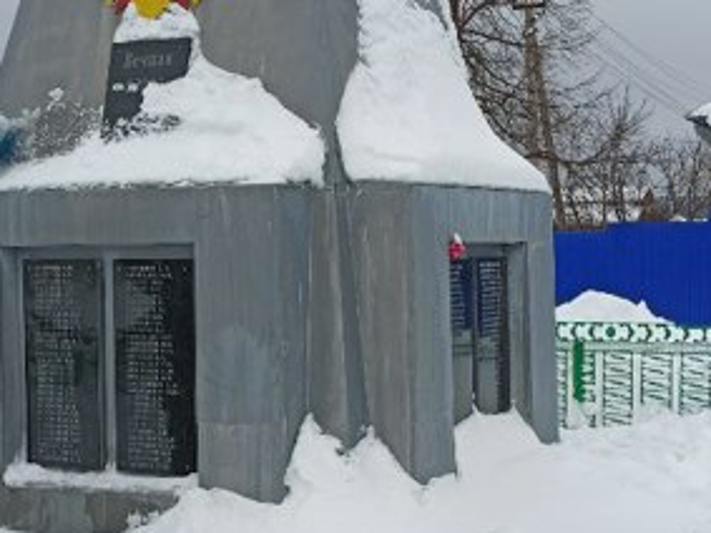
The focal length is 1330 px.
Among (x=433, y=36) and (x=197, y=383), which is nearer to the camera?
(x=197, y=383)

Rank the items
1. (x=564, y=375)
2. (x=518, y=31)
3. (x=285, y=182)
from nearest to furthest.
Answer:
(x=285, y=182) < (x=564, y=375) < (x=518, y=31)

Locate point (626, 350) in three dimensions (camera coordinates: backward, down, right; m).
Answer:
(-11.36, 0.72, 2.30)

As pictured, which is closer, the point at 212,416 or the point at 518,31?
the point at 212,416

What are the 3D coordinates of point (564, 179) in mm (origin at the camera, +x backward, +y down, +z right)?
(-27172, -1735, 4199)

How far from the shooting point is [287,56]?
21.0 ft

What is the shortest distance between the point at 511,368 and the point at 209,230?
2.21m

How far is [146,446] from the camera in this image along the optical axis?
251 inches

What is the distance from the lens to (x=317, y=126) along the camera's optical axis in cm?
626

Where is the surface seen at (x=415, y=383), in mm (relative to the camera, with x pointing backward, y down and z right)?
(-6151, 542, 277)

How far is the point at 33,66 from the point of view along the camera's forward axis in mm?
6919

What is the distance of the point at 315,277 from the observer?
617cm

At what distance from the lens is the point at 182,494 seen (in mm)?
6101

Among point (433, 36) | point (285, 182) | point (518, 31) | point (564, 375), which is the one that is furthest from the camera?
point (518, 31)

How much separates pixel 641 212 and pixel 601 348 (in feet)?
93.5

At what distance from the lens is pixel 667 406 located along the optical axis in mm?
11484

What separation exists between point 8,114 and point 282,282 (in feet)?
6.45

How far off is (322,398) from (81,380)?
126 centimetres

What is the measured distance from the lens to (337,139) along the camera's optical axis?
6.29 metres

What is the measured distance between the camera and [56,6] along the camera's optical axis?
6930 millimetres

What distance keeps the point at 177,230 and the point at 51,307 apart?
902 millimetres

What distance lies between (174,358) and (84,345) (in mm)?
521

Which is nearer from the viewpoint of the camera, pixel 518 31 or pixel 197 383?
pixel 197 383
